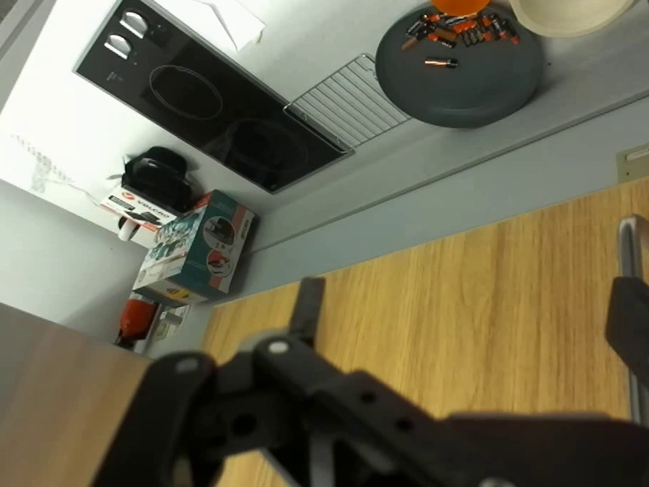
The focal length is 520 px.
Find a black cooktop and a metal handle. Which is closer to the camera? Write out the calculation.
Black cooktop: pixel (161, 69), depth: about 98.0 cm
Metal handle: pixel (637, 235), depth: about 19.8 cm
Comparison: 19.8 < 98.0
Closer to the camera: metal handle
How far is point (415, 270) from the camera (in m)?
0.324
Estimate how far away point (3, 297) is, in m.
1.497
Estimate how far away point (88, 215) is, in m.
1.630
